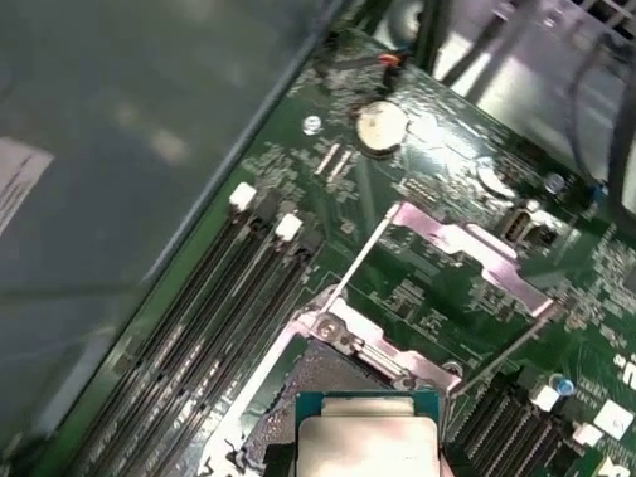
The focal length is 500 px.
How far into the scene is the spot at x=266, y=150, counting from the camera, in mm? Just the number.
205
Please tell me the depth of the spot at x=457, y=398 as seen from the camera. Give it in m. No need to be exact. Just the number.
0.20
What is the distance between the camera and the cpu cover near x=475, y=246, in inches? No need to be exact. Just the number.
8
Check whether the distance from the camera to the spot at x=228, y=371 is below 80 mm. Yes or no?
No
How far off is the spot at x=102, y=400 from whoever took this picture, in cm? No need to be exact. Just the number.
20
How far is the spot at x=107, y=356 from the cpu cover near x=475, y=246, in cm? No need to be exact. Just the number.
15
